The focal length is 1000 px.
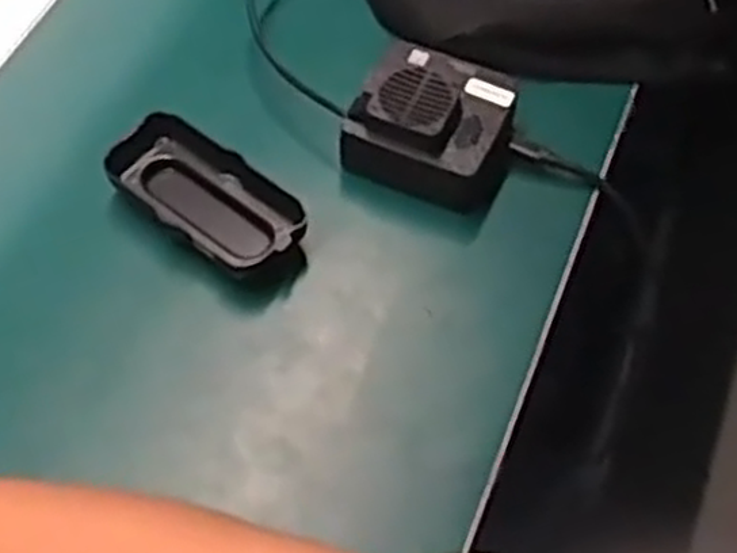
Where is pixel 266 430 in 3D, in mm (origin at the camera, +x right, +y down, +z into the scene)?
(-48, 72, 466)

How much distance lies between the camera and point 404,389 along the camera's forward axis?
18.76 inches

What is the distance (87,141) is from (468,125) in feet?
0.674

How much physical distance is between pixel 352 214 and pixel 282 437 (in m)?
0.134

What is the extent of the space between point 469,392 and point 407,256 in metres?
0.083

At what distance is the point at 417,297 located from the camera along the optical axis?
1.657ft

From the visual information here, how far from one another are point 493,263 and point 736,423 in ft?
3.079

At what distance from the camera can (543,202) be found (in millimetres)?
532

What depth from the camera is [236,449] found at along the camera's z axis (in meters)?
0.463

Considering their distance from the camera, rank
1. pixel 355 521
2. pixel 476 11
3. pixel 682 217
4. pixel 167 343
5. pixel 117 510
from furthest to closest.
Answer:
1. pixel 682 217
2. pixel 476 11
3. pixel 167 343
4. pixel 355 521
5. pixel 117 510

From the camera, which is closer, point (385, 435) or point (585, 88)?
point (385, 435)

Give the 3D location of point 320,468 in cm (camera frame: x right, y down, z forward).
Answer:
(-2.2, 8.7, 45.4)

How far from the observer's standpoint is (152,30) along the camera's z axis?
587 millimetres

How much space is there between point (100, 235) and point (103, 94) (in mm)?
89

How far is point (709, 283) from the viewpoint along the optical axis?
50.00 inches

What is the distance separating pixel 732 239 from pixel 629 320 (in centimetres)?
36.3

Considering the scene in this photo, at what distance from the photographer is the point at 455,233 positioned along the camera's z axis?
0.525 m

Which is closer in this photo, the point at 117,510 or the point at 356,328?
the point at 117,510

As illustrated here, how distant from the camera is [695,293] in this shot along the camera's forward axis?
4.044ft

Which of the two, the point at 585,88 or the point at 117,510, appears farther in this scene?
the point at 585,88

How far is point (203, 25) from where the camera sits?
598mm

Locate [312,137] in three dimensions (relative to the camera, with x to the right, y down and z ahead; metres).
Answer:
(-0.032, -0.079, 0.565)

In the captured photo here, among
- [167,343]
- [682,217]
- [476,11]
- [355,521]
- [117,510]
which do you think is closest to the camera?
[117,510]
